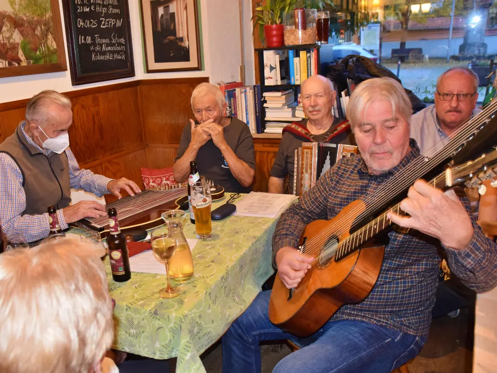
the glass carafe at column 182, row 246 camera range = 1.69 m
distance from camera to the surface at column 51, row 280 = 1.15 m
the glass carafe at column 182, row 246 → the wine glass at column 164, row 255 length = 0.10 m
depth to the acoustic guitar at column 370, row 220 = 1.64 m
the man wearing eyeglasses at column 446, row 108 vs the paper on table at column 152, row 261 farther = the man wearing eyeglasses
